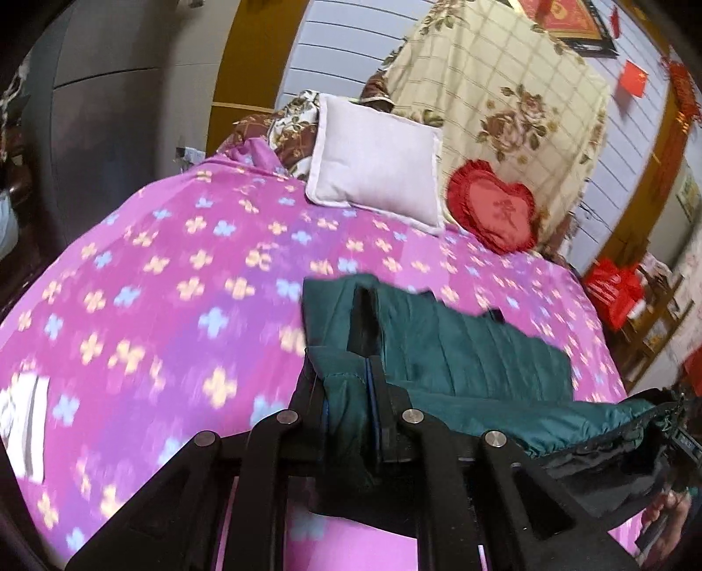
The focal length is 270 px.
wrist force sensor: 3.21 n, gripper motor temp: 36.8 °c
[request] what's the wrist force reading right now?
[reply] the wrist force sensor reads 3.21 n.
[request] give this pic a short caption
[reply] green jacket on a flowery bed
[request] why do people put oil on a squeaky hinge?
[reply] oil cuts the friction between the metal parts so they move smoothly and quietly.
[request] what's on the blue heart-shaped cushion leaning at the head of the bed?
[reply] the heart-shaped cushion there is red, not blue, and it has a darker design on its front.
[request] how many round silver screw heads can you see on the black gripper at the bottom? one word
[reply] four
[request] Say the depth of the dark green quilted jacket at x=461, y=352.
[reply] About 29.1 centimeters.
